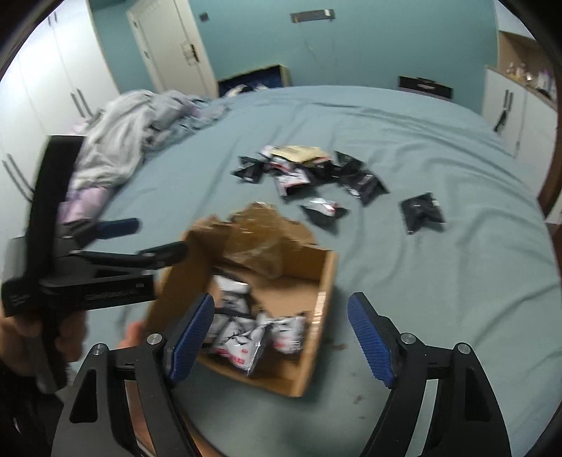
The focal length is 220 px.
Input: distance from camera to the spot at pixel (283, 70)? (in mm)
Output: ~1361mm
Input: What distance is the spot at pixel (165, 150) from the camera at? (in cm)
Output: ~64.2cm
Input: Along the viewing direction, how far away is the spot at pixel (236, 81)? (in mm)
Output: ~1548mm
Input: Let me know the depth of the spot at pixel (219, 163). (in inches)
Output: ~18.8in
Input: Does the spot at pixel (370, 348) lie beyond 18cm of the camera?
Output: no
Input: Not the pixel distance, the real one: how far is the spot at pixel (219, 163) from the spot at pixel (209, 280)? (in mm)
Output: ~305mm
